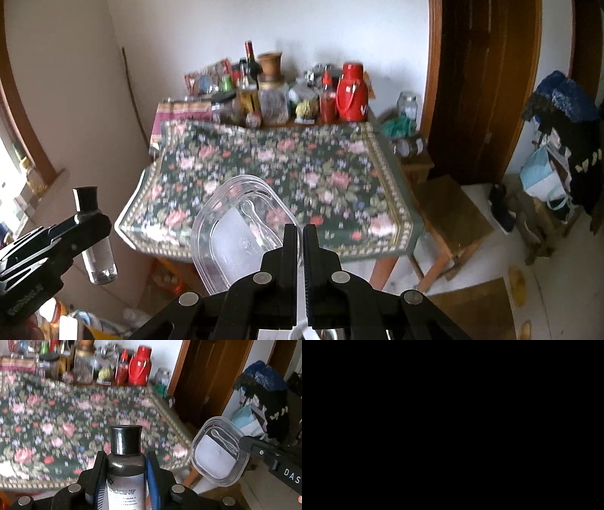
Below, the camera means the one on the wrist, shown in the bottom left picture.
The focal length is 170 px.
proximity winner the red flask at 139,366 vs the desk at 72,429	desk
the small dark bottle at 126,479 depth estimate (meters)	0.10
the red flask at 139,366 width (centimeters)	10
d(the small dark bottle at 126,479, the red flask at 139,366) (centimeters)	70
